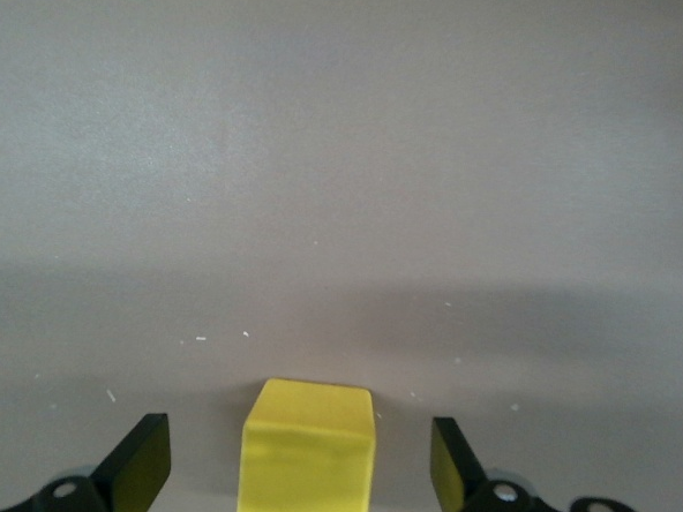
Less than 0.1 metres between the lens and the point at [190, 428]? Return JSON.
=> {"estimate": false}
what depth is the point at [55, 23] at
Use m. Return JSON.
=> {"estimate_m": 0.196}
Estimate the camera's range to the point at [224, 334]. Use m. Return JSON.
=> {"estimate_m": 0.206}
What is the distance between the camera and the point at [537, 127], in m? Return JSON.
=> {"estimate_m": 0.194}
distance from camera to the point at [190, 400], in m? Return JSON.
=> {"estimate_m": 0.209}
What's the distance from my viewpoint to the point at [128, 78], in m? Return JSON.
=> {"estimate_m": 0.198}
Less than 0.3 metres between the lens and the point at [12, 133]? Return JSON.
=> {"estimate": true}
In the actual world, the point at [190, 428] is how far from the point at [55, 23], in m? Return JSON.
=> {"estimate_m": 0.194}
